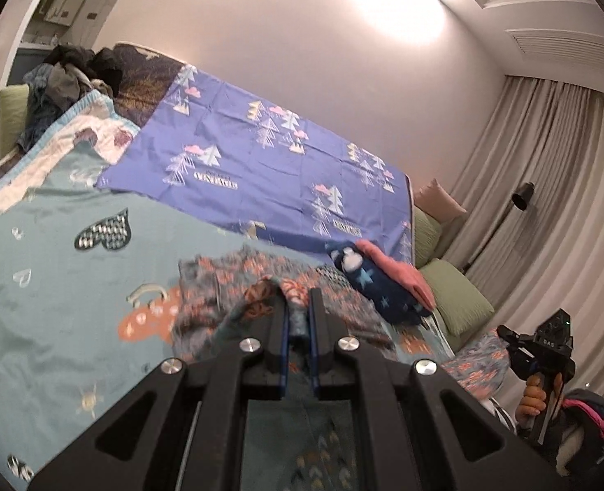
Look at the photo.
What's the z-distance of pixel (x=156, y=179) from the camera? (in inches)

approximately 28.7 inches

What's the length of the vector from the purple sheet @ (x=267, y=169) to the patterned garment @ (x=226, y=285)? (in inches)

approximately 29.2 inches

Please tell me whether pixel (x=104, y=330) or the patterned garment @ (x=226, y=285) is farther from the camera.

the patterned garment @ (x=226, y=285)

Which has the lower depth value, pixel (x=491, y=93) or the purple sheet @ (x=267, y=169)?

the purple sheet @ (x=267, y=169)

